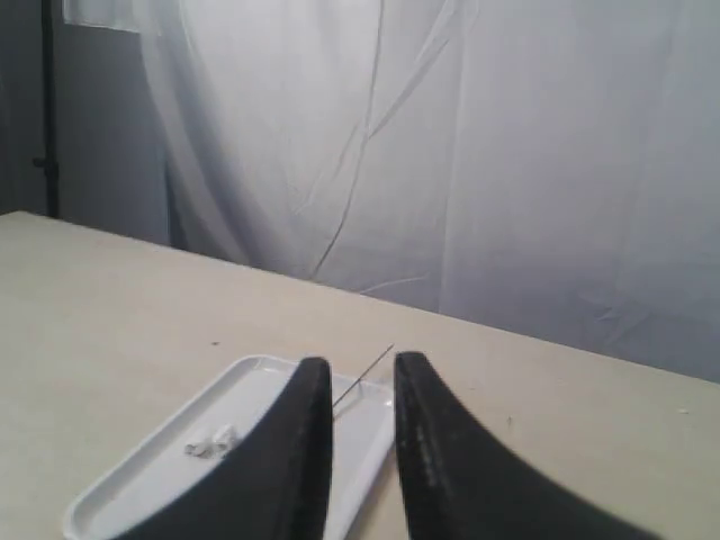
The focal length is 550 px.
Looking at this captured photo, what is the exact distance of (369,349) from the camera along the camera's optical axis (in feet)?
2.163

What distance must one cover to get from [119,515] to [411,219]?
1.966ft

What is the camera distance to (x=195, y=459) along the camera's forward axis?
472 millimetres

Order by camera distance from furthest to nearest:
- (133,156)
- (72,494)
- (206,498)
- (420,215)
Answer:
(133,156) → (420,215) → (72,494) → (206,498)

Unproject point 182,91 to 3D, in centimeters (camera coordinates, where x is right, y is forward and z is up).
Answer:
(-34.0, 107.7, 29.9)

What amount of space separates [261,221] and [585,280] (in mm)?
586

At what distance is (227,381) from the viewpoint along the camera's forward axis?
1.880 ft

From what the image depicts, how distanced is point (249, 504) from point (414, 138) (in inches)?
32.08

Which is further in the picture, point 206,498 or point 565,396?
point 565,396

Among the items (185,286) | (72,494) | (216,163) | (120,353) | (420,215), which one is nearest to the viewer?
(72,494)

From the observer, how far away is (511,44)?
0.745 m

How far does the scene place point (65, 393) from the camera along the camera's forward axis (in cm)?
54.8

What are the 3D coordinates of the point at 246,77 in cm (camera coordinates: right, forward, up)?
(-19.6, 97.9, 29.7)

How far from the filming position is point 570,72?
0.719 metres

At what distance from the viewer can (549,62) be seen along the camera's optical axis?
0.728 metres

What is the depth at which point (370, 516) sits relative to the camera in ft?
1.399

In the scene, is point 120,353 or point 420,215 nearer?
point 120,353

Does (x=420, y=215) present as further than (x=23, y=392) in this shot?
Yes

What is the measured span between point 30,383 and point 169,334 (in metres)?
0.147

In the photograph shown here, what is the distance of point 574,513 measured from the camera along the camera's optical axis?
62mm

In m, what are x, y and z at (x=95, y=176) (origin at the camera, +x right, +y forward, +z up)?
(-0.624, 1.323, 0.166)

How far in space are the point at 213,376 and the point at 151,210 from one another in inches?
31.01

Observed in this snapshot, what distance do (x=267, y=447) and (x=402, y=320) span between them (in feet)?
2.164
